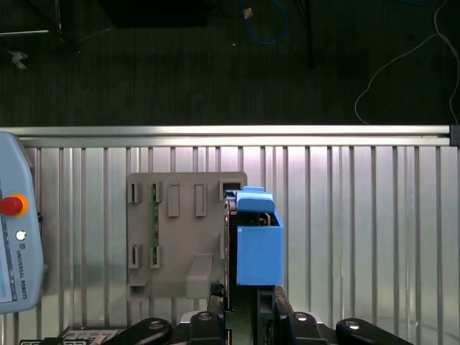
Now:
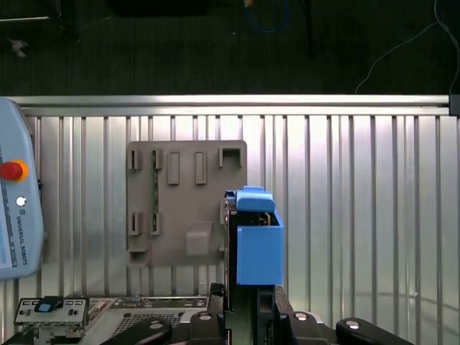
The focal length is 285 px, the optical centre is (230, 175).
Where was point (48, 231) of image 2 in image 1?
[48, 263]
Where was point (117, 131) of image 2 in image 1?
[117, 163]
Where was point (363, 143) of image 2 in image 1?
[363, 174]
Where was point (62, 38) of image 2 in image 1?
[62, 50]
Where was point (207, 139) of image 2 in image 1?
[207, 170]
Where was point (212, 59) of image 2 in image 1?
[212, 70]
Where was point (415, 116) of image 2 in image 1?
[416, 146]
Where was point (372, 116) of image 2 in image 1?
[373, 146]
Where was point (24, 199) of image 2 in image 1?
[23, 233]
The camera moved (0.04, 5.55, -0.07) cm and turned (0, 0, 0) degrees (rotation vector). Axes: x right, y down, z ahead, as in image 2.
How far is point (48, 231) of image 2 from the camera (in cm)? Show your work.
Same point in image 1: (48, 263)
Lens distortion: small
With the camera's turn undone = (48, 263) rotated by (0, 0, 0) degrees = (48, 263)
Parallax in y = 263 - 231 = 32 px
Pixels from centre = 263 - 175 = 88 px
Depth = (focal length · move down - pixels from centre · move ahead) / parallax = (285 · 5.55 - 88 · (-0.07)) / 32 = (1581.75 - (-6.16)) / 32 = 1587.91 / 32 = 49.6 cm
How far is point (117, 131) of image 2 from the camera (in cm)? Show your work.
Same point in image 1: (117, 163)
Lens distortion: small
With the camera's turn undone = (117, 163) rotated by (0, 0, 0) degrees = (117, 163)
Parallax in y = 163 - 131 = 32 px
Pixels from centre = 163 - 175 = -12 px
Depth = (focal length · move down - pixels from centre · move ahead) / parallax = (285 · 5.55 - (-12) · (-0.07)) / 32 = (1581.75 - 0.84) / 32 = 1580.91 / 32 = 49.4 cm
